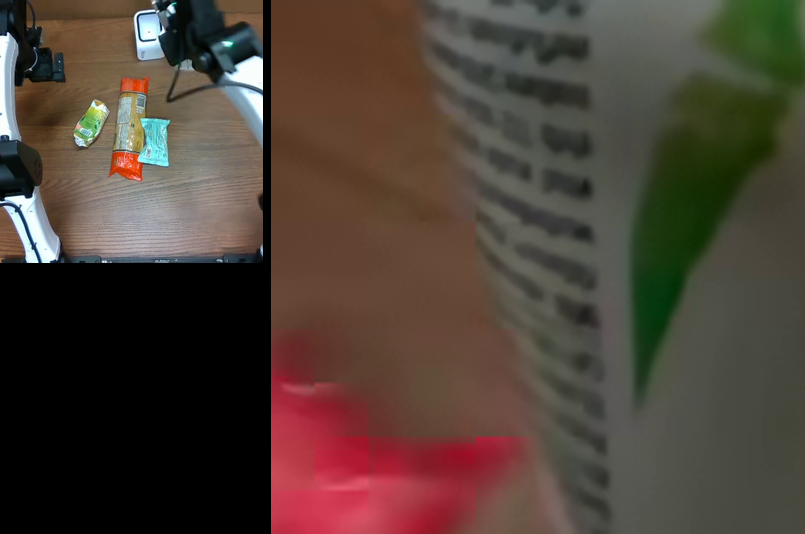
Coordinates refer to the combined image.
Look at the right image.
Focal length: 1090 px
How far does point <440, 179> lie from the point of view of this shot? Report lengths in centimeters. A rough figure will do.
43 cm
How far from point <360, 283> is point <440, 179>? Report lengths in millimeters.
49 mm
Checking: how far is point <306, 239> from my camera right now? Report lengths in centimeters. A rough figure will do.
43 cm
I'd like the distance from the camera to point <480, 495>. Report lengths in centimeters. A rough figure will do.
39 cm
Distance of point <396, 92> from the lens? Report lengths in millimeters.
446 mm
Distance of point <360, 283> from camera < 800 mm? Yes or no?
yes
